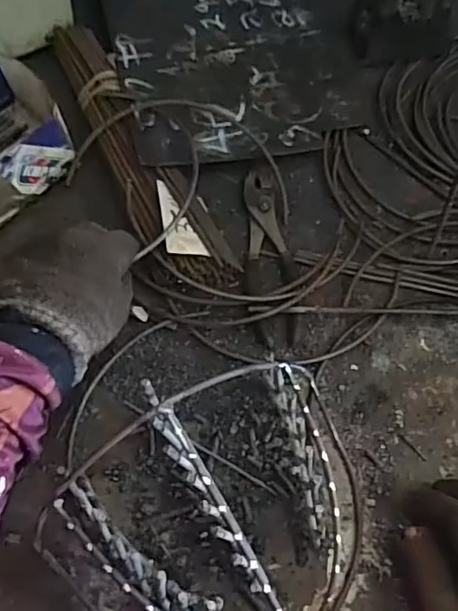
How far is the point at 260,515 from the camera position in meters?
0.443

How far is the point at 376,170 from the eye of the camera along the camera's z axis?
0.614 m

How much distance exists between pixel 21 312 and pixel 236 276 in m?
0.228

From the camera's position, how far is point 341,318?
53.0 centimetres

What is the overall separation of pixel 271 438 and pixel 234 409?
0.042 m

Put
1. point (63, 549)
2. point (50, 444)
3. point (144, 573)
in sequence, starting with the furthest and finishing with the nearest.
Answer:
1. point (50, 444)
2. point (63, 549)
3. point (144, 573)

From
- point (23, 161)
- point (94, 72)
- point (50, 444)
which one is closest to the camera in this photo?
point (50, 444)

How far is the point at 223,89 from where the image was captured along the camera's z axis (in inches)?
25.46

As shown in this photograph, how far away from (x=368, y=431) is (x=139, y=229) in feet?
0.920

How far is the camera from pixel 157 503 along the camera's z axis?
0.450 meters

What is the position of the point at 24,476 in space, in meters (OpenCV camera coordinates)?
(-0.167, 0.140, 0.460)

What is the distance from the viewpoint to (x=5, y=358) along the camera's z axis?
363 millimetres

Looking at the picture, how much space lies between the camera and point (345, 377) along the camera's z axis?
1.644ft

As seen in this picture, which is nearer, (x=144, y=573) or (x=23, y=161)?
(x=144, y=573)

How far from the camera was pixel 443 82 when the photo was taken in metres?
0.659

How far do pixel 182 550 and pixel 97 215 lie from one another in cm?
33.7

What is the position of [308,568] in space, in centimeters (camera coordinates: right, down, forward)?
(6.2, 20.6, 42.1)

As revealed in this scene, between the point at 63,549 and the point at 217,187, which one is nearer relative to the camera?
the point at 63,549

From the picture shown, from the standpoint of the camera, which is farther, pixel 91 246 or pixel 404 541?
pixel 91 246

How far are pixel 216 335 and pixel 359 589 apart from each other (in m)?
0.248

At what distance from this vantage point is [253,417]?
48.3 cm

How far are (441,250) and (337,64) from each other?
26.6 centimetres

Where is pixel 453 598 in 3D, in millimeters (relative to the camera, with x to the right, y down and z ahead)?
(153, 200, 361)
